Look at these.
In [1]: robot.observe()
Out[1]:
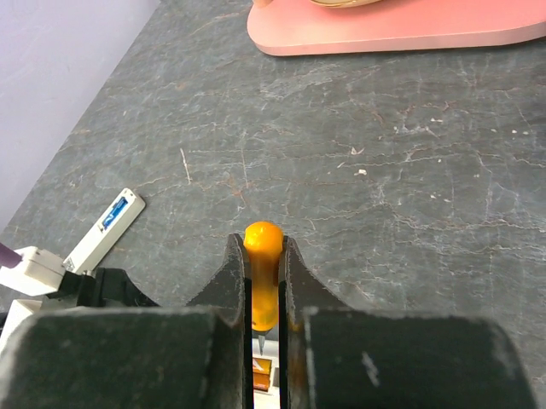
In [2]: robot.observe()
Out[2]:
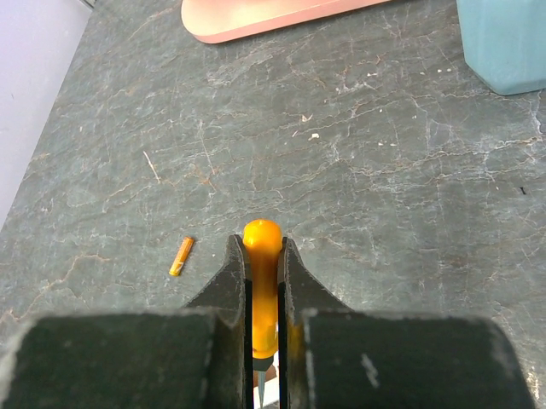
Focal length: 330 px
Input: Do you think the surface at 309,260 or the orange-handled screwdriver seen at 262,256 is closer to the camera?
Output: From the camera's viewpoint, the closer of the surface at 309,260 and the orange-handled screwdriver seen at 262,256 is the orange-handled screwdriver seen at 262,256.
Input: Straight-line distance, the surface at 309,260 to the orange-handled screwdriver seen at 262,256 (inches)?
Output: The 3D distance between the surface at 309,260 and the orange-handled screwdriver seen at 262,256 comes to 6.4 inches.
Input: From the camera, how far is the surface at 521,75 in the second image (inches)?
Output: Looking through the camera, the surface at 521,75 in the second image is about 8.1 inches away.
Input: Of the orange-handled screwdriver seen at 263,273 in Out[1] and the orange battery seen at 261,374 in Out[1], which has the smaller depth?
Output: Looking at the orange-handled screwdriver seen at 263,273 in Out[1] and the orange battery seen at 261,374 in Out[1], what sits nearer the lens is the orange-handled screwdriver.
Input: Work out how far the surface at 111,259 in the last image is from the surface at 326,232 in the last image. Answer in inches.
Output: The distance of the surface at 111,259 in the last image from the surface at 326,232 in the last image is about 11.3 inches.
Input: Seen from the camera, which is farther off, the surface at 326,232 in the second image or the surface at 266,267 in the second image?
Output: From the camera's viewpoint, the farther of the surface at 326,232 in the second image and the surface at 266,267 in the second image is the surface at 326,232 in the second image.
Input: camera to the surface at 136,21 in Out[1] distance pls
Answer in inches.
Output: The range from the camera to the surface at 136,21 in Out[1] is 30.1 inches.
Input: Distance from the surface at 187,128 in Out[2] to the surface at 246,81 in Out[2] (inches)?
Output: In the real scene, the surface at 246,81 in Out[2] and the surface at 187,128 in Out[2] are separated by 3.8 inches, point to point.
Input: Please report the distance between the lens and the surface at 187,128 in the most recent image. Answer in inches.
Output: The distance between the lens and the surface at 187,128 in the most recent image is 16.6 inches.
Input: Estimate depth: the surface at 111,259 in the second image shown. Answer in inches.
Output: The image puts the surface at 111,259 in the second image shown at a depth of 16.5 inches.
